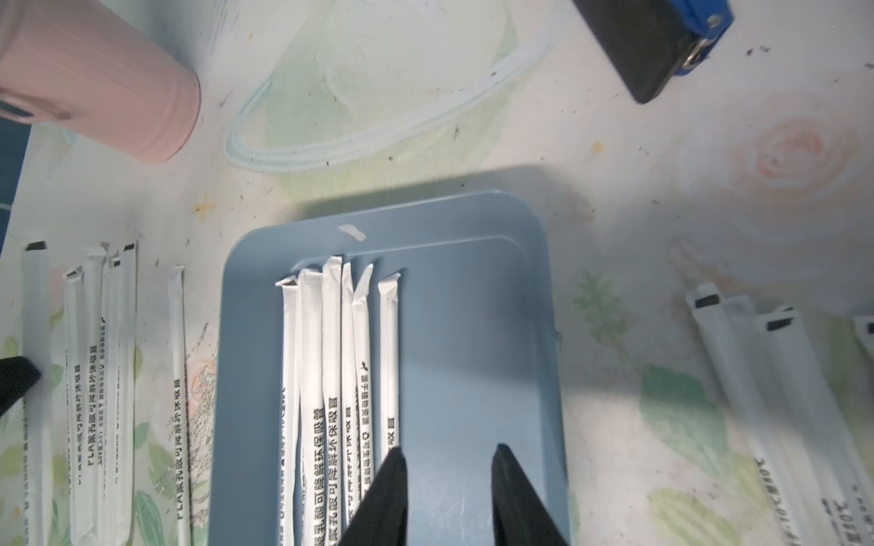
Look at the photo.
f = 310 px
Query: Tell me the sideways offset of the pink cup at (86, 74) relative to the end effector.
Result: 24.1 cm left
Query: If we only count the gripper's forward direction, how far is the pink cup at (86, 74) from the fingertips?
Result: 18.0 cm
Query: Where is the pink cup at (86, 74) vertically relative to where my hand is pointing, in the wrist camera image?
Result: 11.2 cm up
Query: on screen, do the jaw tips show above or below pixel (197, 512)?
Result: above
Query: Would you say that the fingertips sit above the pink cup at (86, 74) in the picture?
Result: no
